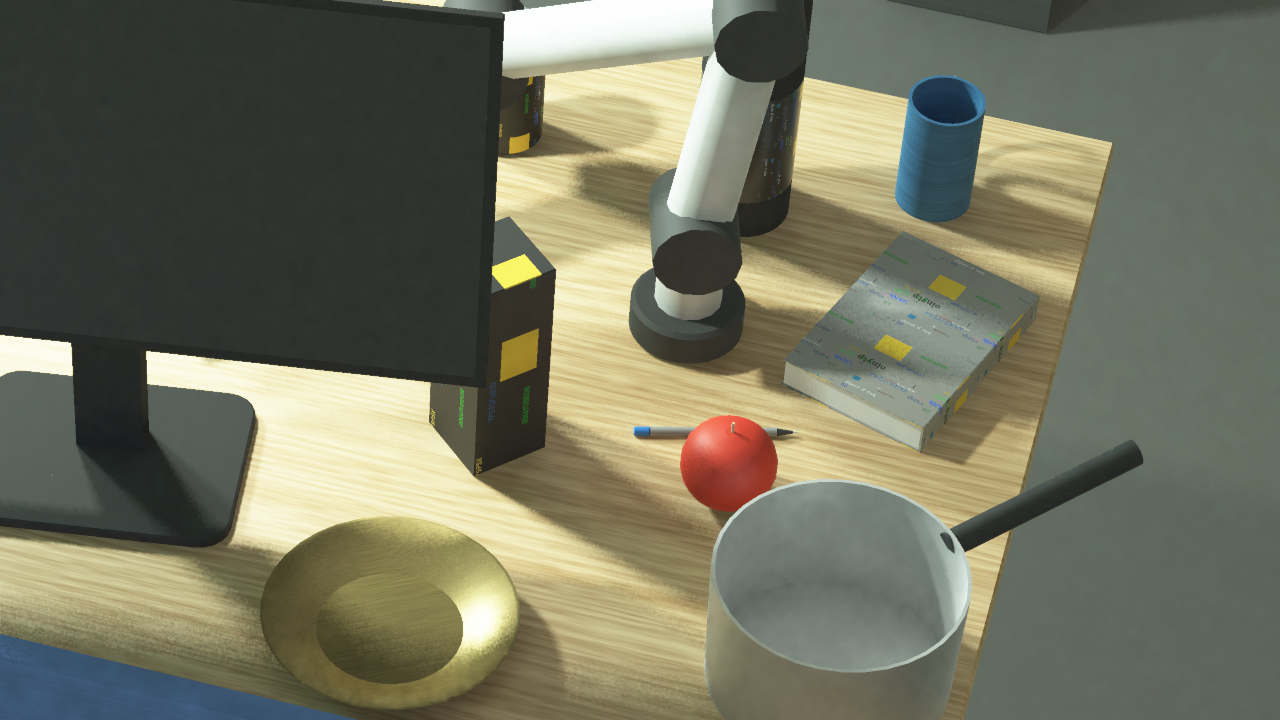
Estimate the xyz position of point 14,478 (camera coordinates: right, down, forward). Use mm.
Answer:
(-502, 95, 3226)

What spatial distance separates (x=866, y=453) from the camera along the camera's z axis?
10.891 ft

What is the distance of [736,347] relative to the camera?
340.0 cm

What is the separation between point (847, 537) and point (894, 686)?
0.190 m

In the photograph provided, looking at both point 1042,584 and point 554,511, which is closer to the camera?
point 554,511

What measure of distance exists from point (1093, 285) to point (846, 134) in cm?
126.6

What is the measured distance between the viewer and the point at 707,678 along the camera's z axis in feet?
10.238

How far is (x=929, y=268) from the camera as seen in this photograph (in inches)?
135.54

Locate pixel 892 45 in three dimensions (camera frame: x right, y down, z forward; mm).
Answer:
(321, -400, 5112)

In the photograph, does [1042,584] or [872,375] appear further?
[1042,584]

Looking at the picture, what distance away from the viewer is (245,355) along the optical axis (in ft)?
10.351

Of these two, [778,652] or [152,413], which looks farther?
[152,413]

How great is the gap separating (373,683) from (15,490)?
0.348m

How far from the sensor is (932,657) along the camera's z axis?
9.912 feet

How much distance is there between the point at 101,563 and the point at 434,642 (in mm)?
276

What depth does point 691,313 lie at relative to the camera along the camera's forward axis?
3.365m

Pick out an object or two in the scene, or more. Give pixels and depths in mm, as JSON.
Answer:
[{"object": "pot", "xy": [854, 596], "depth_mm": 3199}, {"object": "mug", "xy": [940, 148], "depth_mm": 3469}]

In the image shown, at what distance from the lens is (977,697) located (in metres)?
4.335
